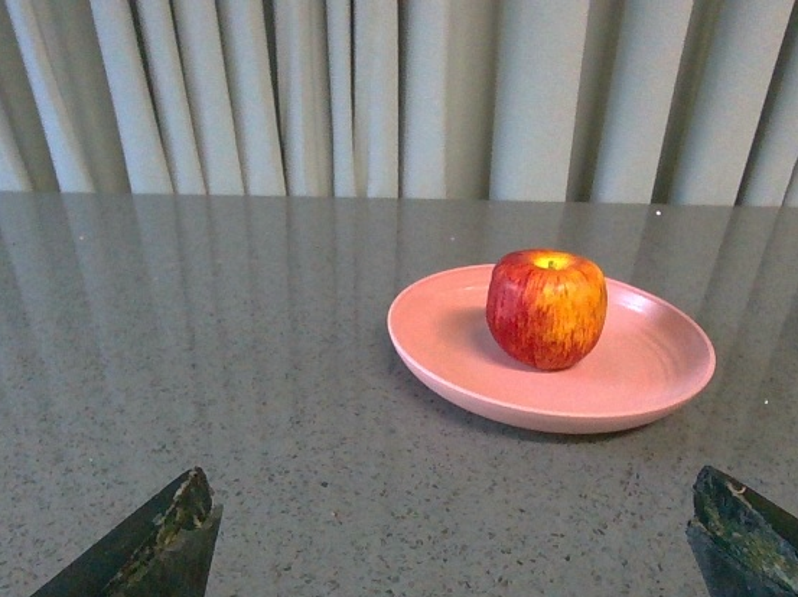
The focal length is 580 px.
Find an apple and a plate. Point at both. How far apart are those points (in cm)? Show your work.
Apple: at (546, 294), depth ≈ 31.7 cm
Plate: at (652, 359), depth ≈ 35.8 cm
Gap in the image plane ≈ 8.6 cm
Depth gap = 35.8 - 31.7 = 4.1 cm
Total distance = sqrt(gap in the image plane^2 + depth gap^2) = sqrt(8.6^2 + 4.1^2) = 9.5 cm
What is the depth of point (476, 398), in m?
0.286
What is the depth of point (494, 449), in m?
0.292
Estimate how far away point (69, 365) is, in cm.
35.8
